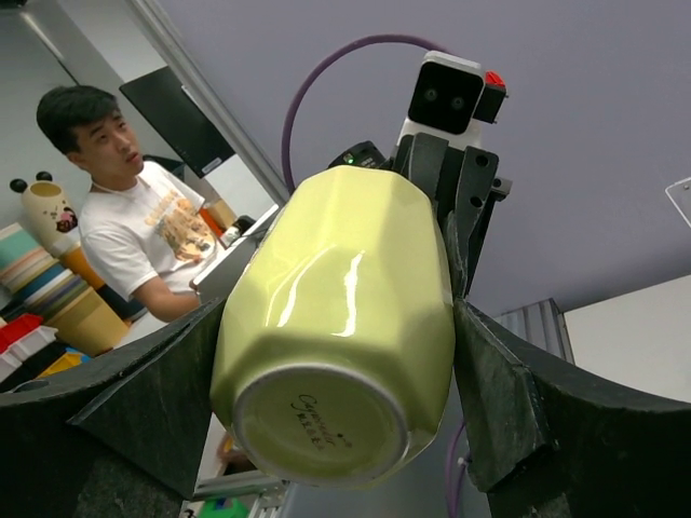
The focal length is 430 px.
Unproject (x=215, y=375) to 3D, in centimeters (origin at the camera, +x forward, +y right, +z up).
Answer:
(11.6, -3.8, -3.2)

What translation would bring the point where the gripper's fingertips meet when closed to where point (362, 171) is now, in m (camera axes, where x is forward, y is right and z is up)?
(0.021, 0.009, 0.053)

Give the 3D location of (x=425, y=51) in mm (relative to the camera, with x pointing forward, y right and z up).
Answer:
(590, 100, 287)

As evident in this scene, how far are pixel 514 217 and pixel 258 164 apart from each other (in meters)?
0.44

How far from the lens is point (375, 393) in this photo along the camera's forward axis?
10.0 centimetres

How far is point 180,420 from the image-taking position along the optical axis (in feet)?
0.34

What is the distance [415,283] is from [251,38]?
0.63 m

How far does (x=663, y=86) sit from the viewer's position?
543 millimetres

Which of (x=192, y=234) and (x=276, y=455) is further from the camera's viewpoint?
(x=192, y=234)

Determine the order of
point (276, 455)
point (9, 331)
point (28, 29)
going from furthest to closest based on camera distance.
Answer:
point (28, 29)
point (9, 331)
point (276, 455)

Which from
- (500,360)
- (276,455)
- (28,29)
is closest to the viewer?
(500,360)

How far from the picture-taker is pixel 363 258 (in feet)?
0.40

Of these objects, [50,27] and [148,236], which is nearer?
[148,236]

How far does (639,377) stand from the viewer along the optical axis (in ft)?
1.81

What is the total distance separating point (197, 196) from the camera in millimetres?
1602

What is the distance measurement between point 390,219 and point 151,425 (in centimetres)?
9.1

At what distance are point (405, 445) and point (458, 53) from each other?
0.59m

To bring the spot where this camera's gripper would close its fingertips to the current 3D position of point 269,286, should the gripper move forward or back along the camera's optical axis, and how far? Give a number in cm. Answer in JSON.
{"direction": "back", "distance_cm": 3.5}

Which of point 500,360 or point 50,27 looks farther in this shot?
point 50,27

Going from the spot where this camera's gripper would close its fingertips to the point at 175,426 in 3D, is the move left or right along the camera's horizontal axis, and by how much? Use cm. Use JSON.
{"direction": "left", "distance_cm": 3.7}

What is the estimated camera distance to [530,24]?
540mm

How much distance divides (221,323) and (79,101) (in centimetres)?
130.5

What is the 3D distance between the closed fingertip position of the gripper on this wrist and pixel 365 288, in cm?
3.9

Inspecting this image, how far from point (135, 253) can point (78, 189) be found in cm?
159.4

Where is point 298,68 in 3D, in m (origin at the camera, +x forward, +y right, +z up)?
(0.642, -0.084, 0.286)

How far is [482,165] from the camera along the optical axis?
0.842ft

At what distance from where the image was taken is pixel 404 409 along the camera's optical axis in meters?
0.10
